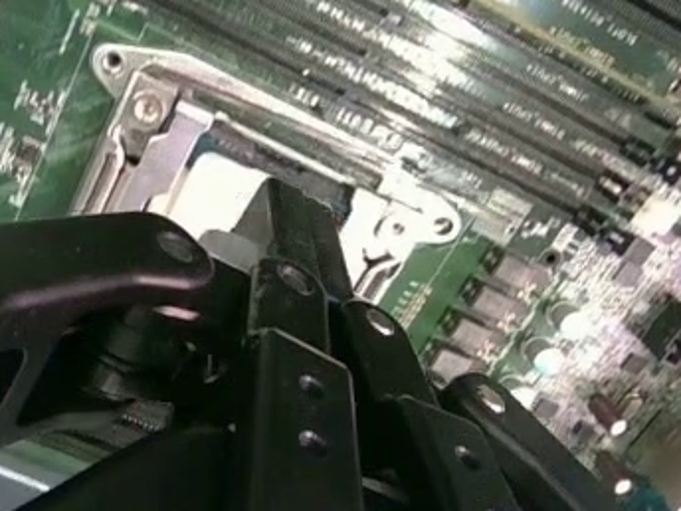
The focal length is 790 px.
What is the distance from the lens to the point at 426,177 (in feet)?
0.682

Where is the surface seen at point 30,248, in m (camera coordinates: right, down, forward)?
(-0.039, -0.001, 0.094)

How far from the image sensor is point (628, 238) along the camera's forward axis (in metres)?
0.203

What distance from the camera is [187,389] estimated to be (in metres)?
0.114

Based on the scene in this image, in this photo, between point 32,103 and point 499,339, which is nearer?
point 32,103

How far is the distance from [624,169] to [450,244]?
0.153 ft

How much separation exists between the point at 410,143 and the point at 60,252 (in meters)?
0.122

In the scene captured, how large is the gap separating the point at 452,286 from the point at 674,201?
0.191ft

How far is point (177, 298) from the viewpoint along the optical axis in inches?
4.25

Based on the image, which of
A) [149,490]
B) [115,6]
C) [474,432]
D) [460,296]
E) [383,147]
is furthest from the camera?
[460,296]

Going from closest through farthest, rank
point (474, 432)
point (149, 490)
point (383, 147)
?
point (149, 490) < point (474, 432) < point (383, 147)

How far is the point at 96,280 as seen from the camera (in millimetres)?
97

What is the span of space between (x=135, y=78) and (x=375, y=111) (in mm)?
59

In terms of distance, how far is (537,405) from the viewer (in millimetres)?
242

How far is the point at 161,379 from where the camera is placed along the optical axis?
0.112 meters

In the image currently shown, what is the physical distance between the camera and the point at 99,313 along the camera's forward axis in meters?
0.103

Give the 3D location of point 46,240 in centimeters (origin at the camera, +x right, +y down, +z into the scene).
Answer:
(-3.8, -0.2, 9.7)

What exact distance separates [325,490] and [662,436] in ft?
0.635

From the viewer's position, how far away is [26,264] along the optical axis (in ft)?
0.298

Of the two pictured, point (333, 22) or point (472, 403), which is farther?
point (333, 22)

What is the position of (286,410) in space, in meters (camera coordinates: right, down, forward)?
(-0.006, 0.018, 0.088)

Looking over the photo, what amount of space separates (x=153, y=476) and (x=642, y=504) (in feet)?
0.715

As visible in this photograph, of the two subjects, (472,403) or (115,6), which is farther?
(115,6)
